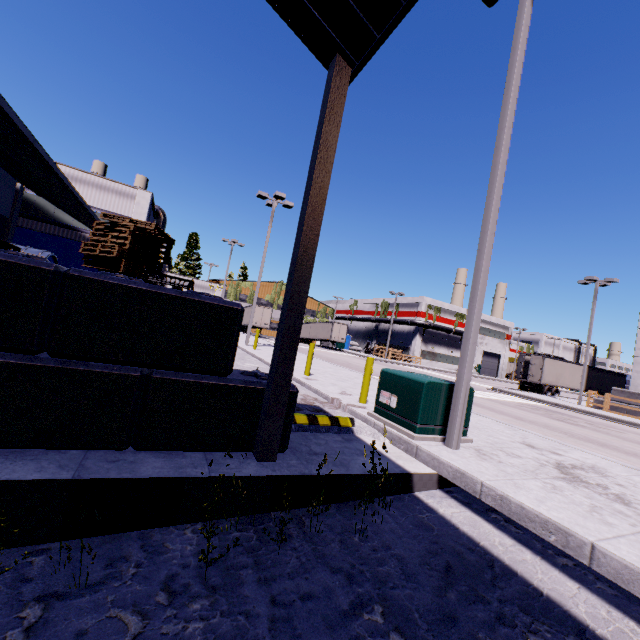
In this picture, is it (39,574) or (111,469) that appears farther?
(111,469)

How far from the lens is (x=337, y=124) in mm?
4422

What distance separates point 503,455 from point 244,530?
187 inches

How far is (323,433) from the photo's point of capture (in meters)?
5.87

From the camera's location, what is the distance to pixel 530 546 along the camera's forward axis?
3.82 m

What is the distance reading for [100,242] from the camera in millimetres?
12094

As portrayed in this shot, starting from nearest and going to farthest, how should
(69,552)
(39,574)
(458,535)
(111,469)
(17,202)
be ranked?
(39,574) → (69,552) → (111,469) → (458,535) → (17,202)

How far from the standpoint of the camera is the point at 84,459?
338cm

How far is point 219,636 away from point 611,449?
1253 cm

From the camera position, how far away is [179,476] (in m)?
3.40

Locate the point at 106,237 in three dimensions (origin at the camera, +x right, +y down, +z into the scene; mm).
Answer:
(-8100, -3130, 12141)

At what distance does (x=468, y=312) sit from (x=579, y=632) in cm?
417

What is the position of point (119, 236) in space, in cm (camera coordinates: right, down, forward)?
(-722, -300, 1152)

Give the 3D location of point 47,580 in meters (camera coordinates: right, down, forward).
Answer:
(-2.18, 2.08, 2.55)

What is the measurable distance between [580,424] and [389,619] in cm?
1693

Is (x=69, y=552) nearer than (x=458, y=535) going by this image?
Yes

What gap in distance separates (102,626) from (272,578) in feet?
4.17

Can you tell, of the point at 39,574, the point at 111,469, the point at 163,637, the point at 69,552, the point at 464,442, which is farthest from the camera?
the point at 464,442

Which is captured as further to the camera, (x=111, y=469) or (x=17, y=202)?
(x=17, y=202)

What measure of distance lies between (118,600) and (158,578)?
1.01ft

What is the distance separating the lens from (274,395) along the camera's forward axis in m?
4.18

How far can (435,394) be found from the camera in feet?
19.4

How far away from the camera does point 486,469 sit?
4.82m
